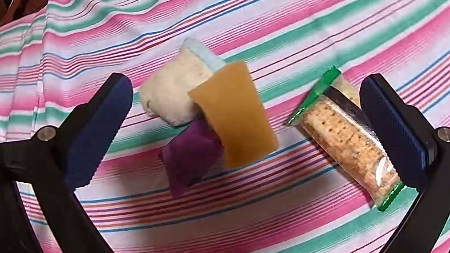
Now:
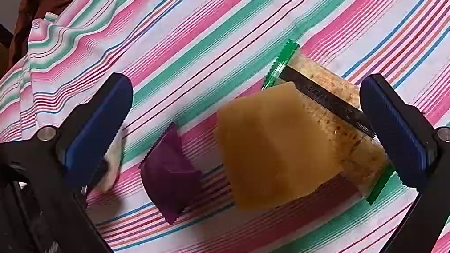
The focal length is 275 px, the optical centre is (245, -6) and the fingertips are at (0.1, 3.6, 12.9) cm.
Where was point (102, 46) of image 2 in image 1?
[139, 29]
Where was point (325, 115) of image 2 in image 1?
[358, 131]
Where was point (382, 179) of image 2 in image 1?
[395, 191]
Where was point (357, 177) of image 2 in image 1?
[374, 187]
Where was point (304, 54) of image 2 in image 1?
[345, 79]
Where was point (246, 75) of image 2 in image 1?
[288, 88]
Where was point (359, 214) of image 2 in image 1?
[368, 222]
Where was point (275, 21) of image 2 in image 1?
[320, 48]
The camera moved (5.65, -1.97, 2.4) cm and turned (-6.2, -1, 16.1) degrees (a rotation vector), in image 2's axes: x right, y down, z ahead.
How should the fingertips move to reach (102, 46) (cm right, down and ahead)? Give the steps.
Same point in image 1: (139, 29)
Lens distortion: too large to triangulate
Depth ≈ 27.3 cm
Right of the camera ≈ -16.0 cm
Down from the camera ≈ 5.8 cm
From the fingertips = (right, down, depth) - fingertips = (-16.0, 5.8, 27.3) - (0.1, 3.6, 12.9) = (-16.1, 2.2, 14.4) cm
Between the fingers? no
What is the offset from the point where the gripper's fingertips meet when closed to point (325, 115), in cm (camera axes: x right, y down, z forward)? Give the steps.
Same point in image 1: (358, 131)
Lens distortion: too large to triangulate
Depth ≈ 14.8 cm
Right of the camera ≈ 4.7 cm
Down from the camera ≈ 7.3 cm
From the fingertips = (right, down, depth) - fingertips = (4.7, 7.3, 14.8) - (0.1, 3.6, 12.9) = (4.6, 3.7, 1.9) cm
Between the fingers? no
